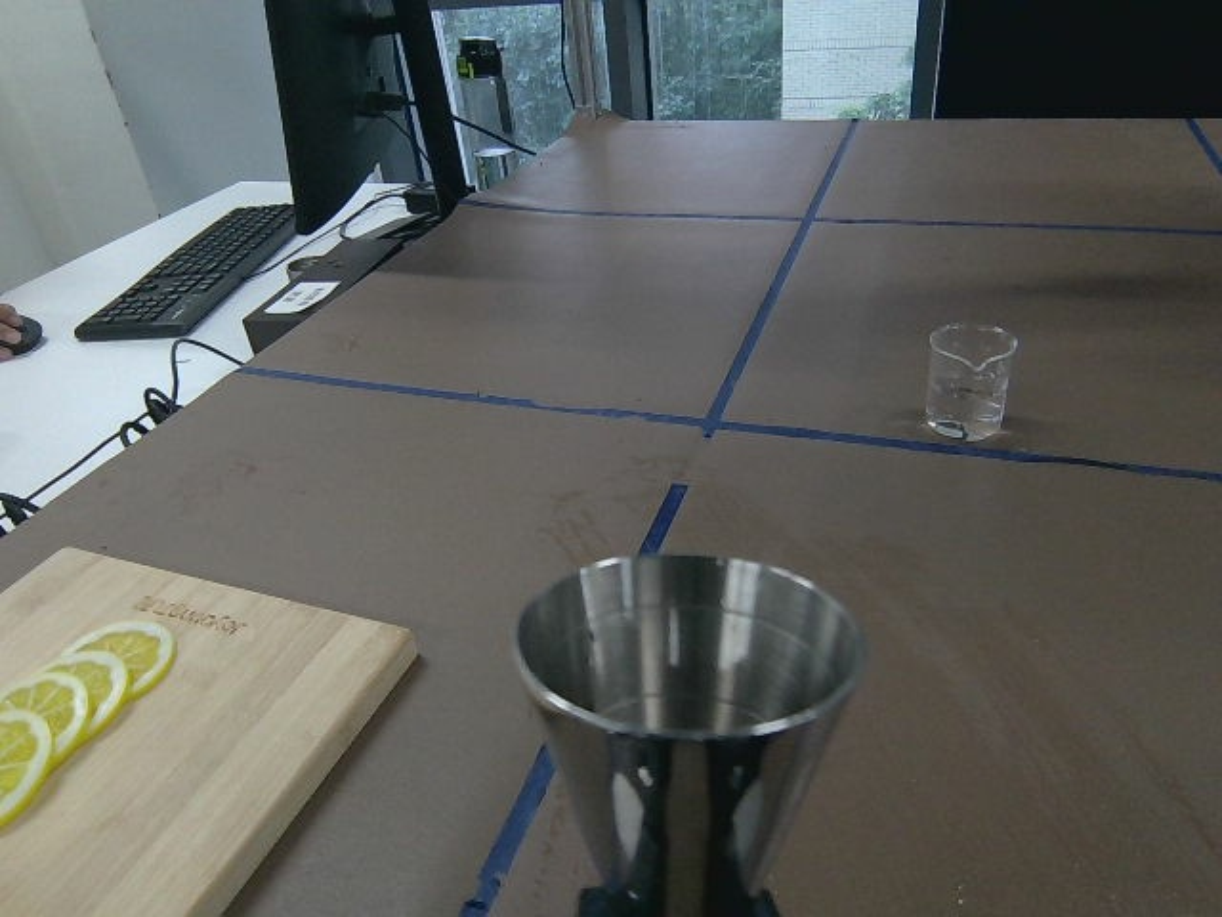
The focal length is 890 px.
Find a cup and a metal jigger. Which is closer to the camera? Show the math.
Cup: at (951, 405), depth ≈ 55.3 cm
Metal jigger: at (690, 679), depth ≈ 19.2 cm
Depths: 19.2 < 55.3
Answer: metal jigger
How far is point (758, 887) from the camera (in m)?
0.16
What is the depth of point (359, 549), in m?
0.51
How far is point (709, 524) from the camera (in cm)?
50.4
